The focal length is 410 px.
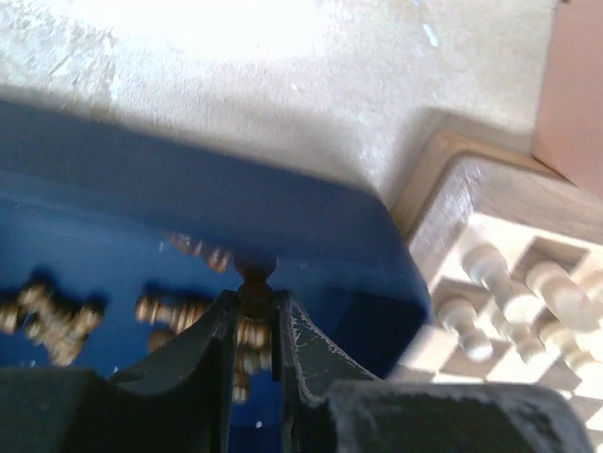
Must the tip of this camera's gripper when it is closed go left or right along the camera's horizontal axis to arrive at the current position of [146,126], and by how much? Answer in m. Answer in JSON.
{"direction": "left", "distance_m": 0.047}

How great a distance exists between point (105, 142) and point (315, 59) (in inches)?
3.21

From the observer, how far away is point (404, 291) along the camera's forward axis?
0.434 ft

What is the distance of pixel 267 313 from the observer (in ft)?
0.43

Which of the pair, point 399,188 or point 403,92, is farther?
point 399,188

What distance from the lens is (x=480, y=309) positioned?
0.643ft

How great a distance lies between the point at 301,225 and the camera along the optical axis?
0.437ft

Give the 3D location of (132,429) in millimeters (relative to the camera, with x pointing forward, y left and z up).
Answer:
(42, 18, -22)

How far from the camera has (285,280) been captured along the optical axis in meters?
0.20

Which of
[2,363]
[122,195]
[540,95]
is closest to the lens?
[122,195]

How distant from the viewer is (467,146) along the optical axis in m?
0.16

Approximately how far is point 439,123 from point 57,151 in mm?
143

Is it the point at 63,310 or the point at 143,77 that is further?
the point at 63,310

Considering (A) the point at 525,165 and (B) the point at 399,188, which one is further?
(B) the point at 399,188

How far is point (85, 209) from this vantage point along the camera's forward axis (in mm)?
102

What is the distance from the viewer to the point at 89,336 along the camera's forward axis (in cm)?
20.8

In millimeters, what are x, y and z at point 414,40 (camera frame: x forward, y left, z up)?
(153, -42, 69)

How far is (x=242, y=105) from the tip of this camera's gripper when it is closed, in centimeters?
7.5

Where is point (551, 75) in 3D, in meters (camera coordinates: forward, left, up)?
(0.162, -0.098, 0.059)

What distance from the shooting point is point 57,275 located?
0.19 m

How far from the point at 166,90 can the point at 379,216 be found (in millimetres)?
95

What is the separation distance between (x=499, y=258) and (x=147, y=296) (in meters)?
0.16

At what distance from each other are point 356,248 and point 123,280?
0.398ft

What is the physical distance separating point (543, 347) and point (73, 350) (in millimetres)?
239

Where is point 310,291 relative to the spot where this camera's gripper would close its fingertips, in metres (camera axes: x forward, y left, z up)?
(0.059, -0.019, -0.006)

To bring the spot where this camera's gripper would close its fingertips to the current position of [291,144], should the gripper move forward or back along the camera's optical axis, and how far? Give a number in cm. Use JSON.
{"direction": "forward", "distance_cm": 2.1}

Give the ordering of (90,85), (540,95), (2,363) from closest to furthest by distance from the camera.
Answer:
(90,85) < (540,95) < (2,363)
